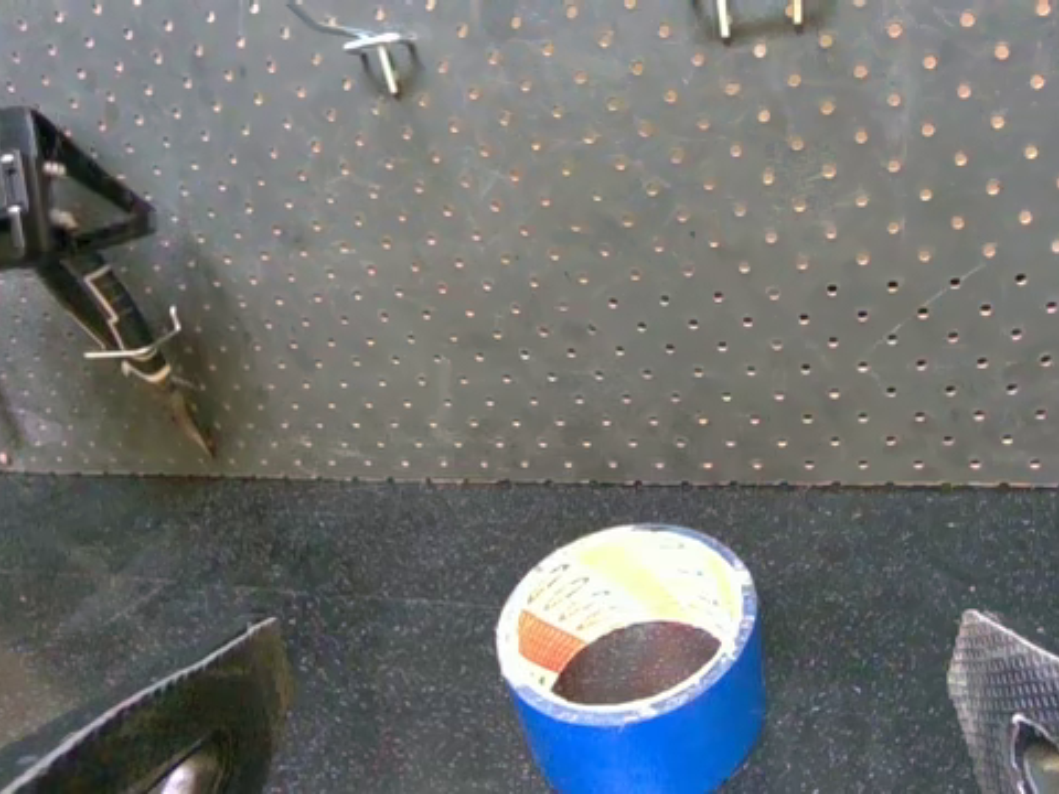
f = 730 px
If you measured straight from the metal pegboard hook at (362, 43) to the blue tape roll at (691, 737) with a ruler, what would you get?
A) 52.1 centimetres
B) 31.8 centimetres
B)

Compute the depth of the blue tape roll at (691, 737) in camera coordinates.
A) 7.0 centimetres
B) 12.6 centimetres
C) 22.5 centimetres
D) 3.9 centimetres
C)

